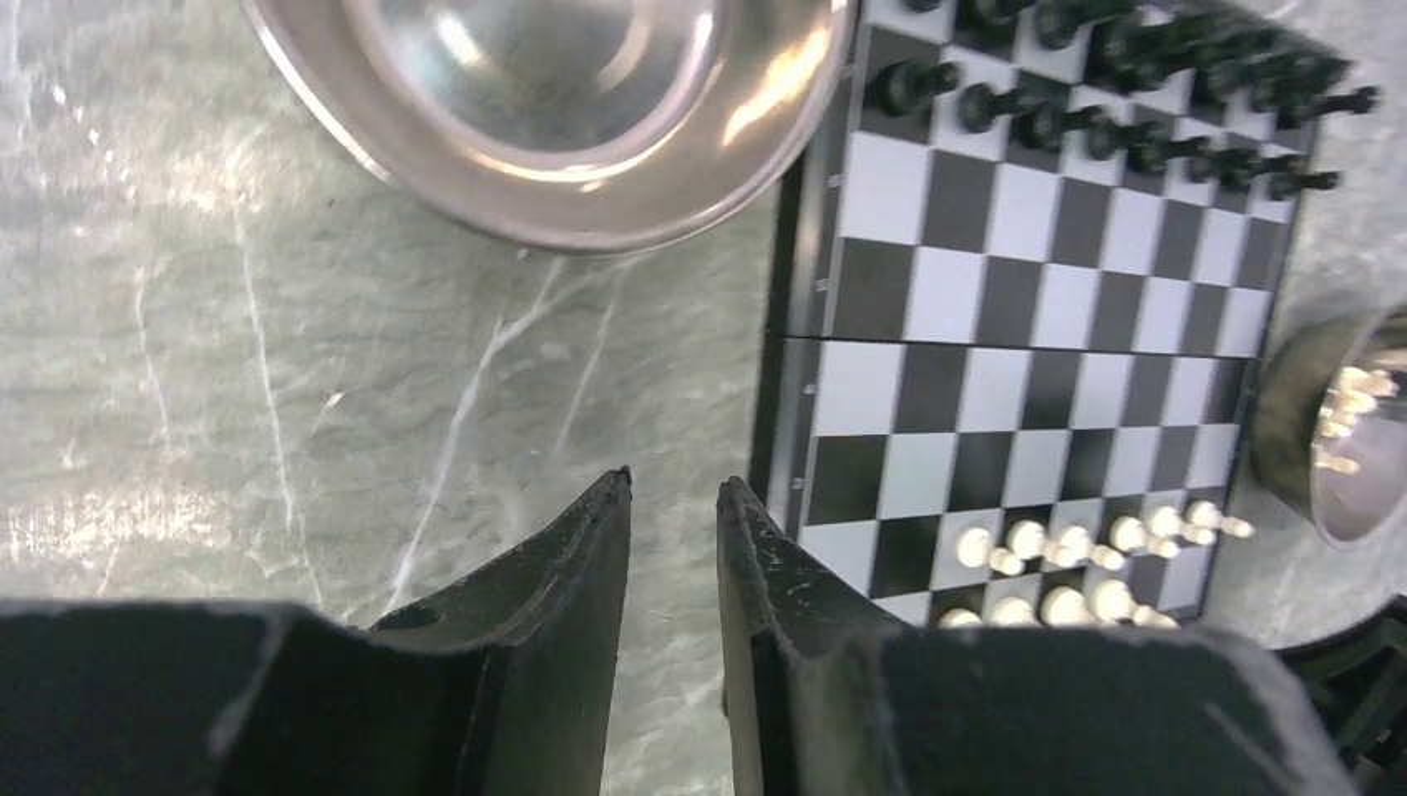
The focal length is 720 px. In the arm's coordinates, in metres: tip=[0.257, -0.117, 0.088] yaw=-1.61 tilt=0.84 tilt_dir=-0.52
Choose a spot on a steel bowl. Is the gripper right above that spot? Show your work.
Steel bowl: at (548, 183)
Spot straight below the gripper: (566, 422)
Error right in the image ≈ -0.007 m
Error up in the image ≈ 0.067 m
Image right, in the arm's axes = (cos(yaw), sin(yaw)) = (cos(-1.61), sin(-1.61)) = (-0.039, -0.999)
Image up, in the arm's axes = (-sin(yaw), cos(yaw)) = (0.999, -0.039)
Move = error right × image right + error up × image up = -0.007 × (-0.039, -0.999) + 0.067 × (0.999, -0.039) = (0.067, 0.004) m
Target = tip + move = (0.257, -0.117) + (0.067, 0.004) = (0.324, -0.113) m
Length of the move = √(0.067² + 0.004²) = 0.067 m
Lined up (within 0.02 m)? 0.067 ≥ 0.02, so no
